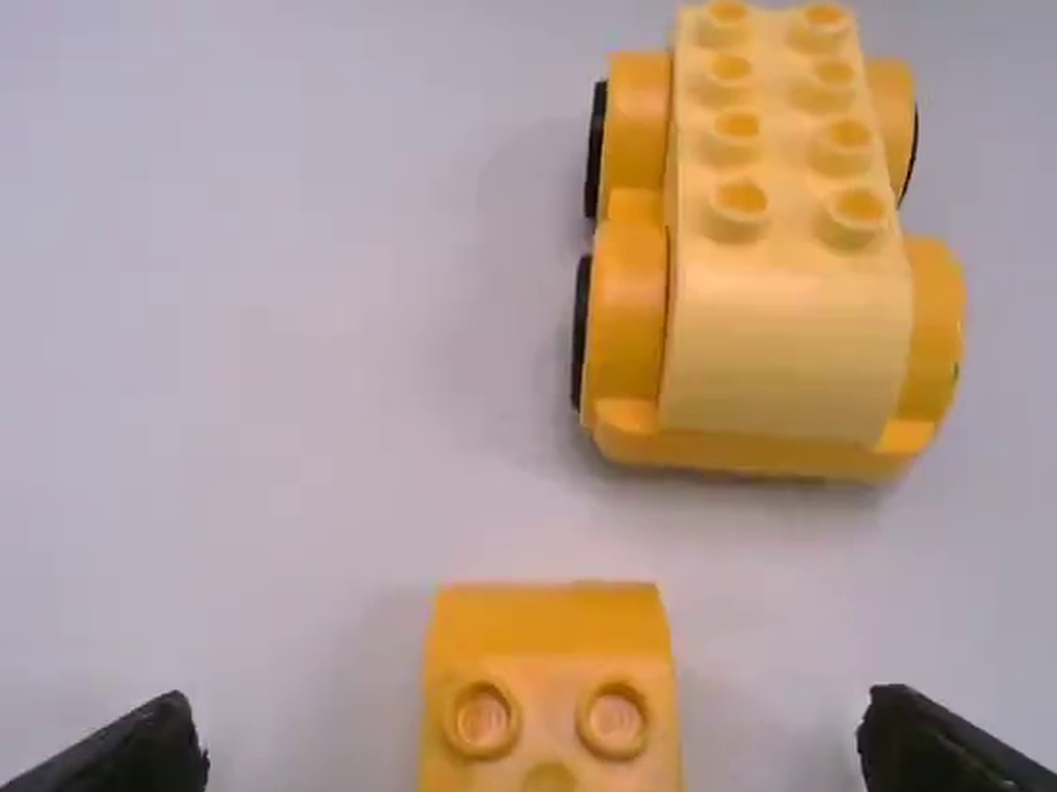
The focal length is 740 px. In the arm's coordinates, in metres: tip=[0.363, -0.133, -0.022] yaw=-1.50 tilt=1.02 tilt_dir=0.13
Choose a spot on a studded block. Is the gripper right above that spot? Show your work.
Studded block: pixel (552, 760)
Where the gripper would land: (533, 730)
Offset right in the picture ≈ 0.003 m
Offset up in the picture ≈ -0.005 m
Picture right, in the arm's axes = (cos(yaw), sin(yaw)) = (cos(-1.50), sin(-1.50)) = (0.071, -0.997)
Picture up, in the arm's axes = (-sin(yaw), cos(yaw)) = (0.997, 0.071)
Move = offset right * picture right + offset up * picture up = 0.003 * (0.071, -0.997) + (-0.005) * (0.997, 0.071) = (-0.005, -0.003) m
New position = tip + move = (0.363, -0.133) + (-0.005, -0.003) = (0.358, -0.136) m
Distance to move = sqrt((-0.005)^2 + (-0.003)^2) = 0.006 m
Lined up (within 0.02 m)? 0.006 < 0.02, so yes
